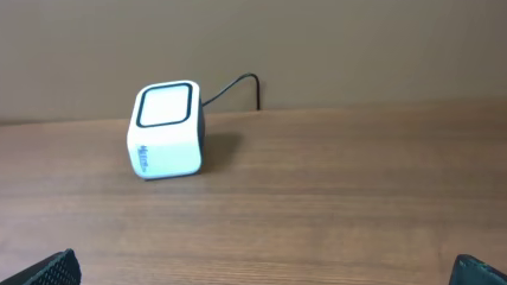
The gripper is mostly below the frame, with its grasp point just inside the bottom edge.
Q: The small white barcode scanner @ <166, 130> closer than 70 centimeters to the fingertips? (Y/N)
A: Y
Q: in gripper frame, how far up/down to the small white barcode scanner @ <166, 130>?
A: 12.4 centimeters down
